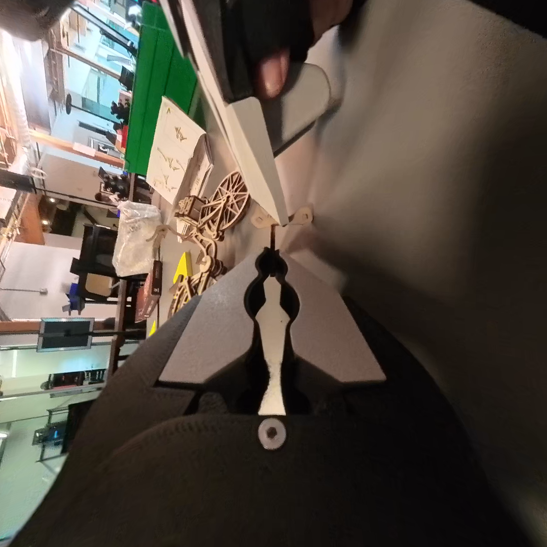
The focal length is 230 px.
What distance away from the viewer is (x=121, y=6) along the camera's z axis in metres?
4.236

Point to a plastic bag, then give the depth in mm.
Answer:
[135,237], 582 mm

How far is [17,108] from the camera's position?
474.9 cm

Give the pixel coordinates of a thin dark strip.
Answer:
(272, 237)

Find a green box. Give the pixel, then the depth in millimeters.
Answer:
(159, 71), 436 millimeters

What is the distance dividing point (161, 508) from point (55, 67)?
7.771m

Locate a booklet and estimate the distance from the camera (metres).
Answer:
(174, 158), 0.415 metres

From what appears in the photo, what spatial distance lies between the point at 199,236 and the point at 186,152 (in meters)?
0.228

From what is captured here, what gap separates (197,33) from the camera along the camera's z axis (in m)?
0.096

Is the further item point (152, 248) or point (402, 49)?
point (152, 248)

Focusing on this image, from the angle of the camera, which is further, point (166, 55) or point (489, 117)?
point (166, 55)

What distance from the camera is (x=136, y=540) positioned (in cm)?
3.7

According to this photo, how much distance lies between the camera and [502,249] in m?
0.074

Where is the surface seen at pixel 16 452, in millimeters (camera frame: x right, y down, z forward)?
(-4611, 3203, 4193)

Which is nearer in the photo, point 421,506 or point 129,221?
point 421,506

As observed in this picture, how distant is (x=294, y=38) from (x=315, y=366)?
137mm

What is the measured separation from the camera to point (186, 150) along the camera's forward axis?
0.398m

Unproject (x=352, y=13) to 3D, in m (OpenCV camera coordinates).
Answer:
(0.047, -0.155, 0.140)

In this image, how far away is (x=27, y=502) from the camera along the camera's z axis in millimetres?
3930

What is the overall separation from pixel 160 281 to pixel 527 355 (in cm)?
59.2

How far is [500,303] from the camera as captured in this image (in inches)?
2.88
